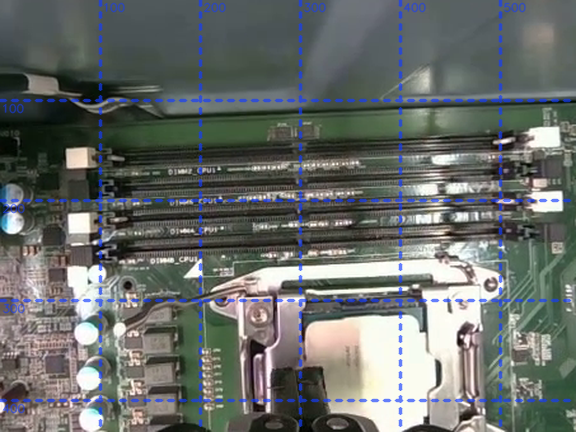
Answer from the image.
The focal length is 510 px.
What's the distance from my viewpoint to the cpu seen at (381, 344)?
~17.2 centimetres
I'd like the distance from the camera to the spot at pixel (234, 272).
~17.6 centimetres
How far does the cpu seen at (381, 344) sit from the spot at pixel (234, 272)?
~5.5 centimetres
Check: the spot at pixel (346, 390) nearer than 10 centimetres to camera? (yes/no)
No
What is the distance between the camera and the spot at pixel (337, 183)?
~17.5 centimetres
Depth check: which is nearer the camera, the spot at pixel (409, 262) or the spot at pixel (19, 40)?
The spot at pixel (19, 40)
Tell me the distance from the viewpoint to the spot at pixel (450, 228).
~17.9 centimetres
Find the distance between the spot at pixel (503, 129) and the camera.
~17.8 centimetres
